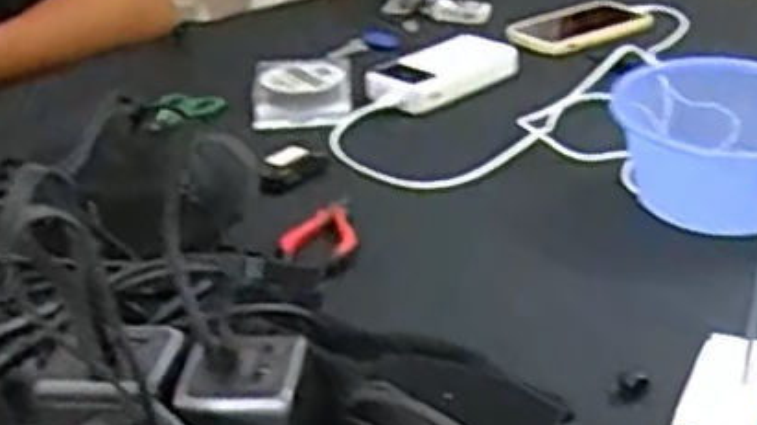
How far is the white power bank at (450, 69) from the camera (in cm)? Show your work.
Endpoints: (371, 101), (514, 46)
Real size ~ 14.6 cm
Size in the image = sqrt((514 - 371)**2 + (101 - 46)**2) = 153 px
Focal length ~ 1130 px
Distance = focal length * real size / size in the image = 1130 * 14.6 / 153 = 107.8 cm
